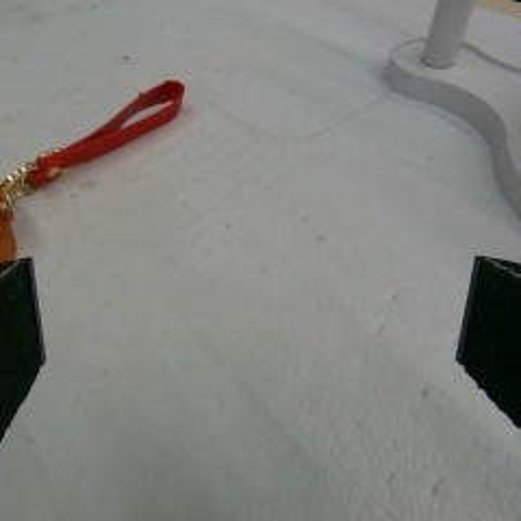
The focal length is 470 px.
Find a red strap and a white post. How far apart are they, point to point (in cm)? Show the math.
Red strap: pixel (113, 135), depth ≈ 26.7 cm
White post: pixel (448, 24), depth ≈ 27.4 cm
Difference in the image plane ≈ 20.5 cm
Depth difference = 27.4 − 26.7 = 0.7 cm
Straight-line distance = √(difference in the image plane² + depth difference²) = √(20.5² + 0.7²) = 20.5 cm
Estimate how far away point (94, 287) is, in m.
0.21
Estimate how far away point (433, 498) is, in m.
0.14
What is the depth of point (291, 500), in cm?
14.6
